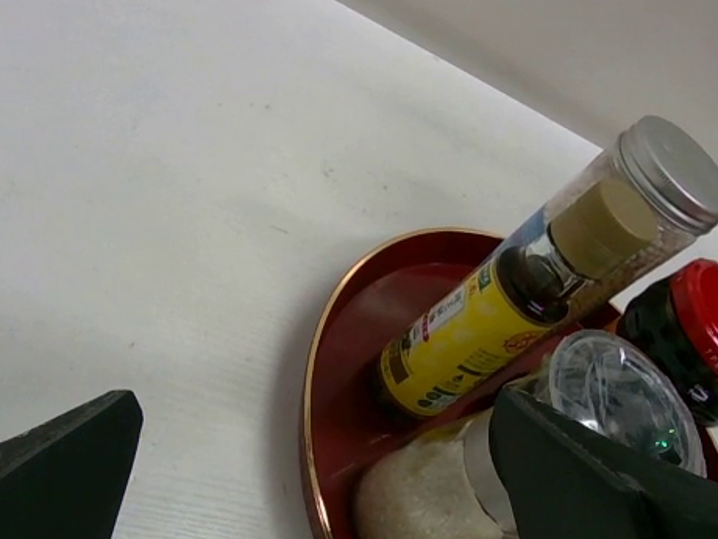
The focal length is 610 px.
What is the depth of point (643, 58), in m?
0.56
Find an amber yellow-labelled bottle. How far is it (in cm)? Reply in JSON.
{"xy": [512, 300], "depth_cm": 23.4}
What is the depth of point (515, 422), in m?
0.13
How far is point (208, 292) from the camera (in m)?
0.30
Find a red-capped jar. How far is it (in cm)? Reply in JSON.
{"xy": [704, 324], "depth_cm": 23.2}
